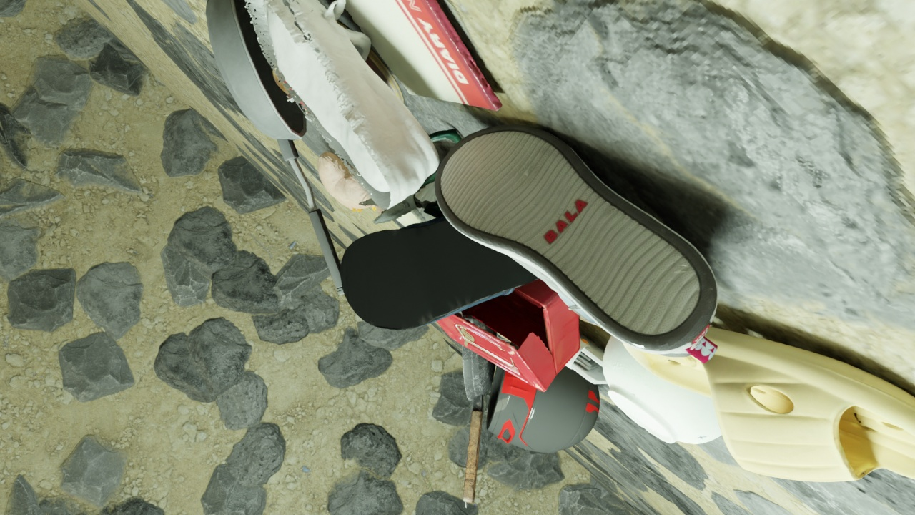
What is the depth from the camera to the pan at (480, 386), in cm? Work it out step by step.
Opposite edges: (471, 319), (472, 503)
Actual size across the line of sight: about 28.4 cm
Size in the image = sqrt((472 - 471)^2 + (503 - 319)^2) = 184 px
Focal length: about 660 px
Distance from the camera = focal length * actual size / size in the image = 660 * 28.4 / 184 = 101.9 cm
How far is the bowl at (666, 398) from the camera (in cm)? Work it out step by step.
Opposite edges: (601, 365), (718, 437)
Actual size across the line of sight: about 14.4 cm
Size in the image = sqrt((718 - 601)^2 + (437 - 365)^2) = 137 px
Distance from the camera = focal length * actual size / size in the image = 660 * 14.4 / 137 = 69.4 cm
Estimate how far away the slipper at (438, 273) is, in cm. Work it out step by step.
Opposite edges: (354, 311), (512, 259)
Actual size across the line of sight: about 17.4 cm
Size in the image = sqrt((512 - 354)^2 + (311 - 259)^2) = 166 px
Distance from the camera = focal length * actual size / size in the image = 660 * 17.4 / 166 = 69.2 cm
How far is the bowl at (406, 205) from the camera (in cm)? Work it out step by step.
Opposite edges: (374, 221), (439, 211)
Actual size across the line of sight: about 8.0 cm
Size in the image = sqrt((439 - 374)^2 + (221 - 211)^2) = 66 px
Distance from the camera = focal length * actual size / size in the image = 660 * 8.0 / 66 = 80.0 cm
